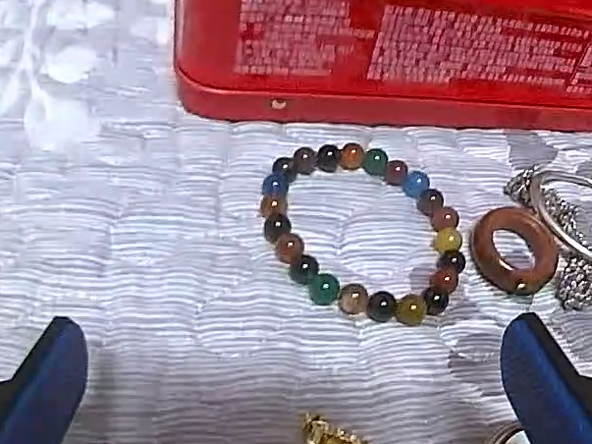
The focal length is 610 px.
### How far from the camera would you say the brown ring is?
17.1 cm

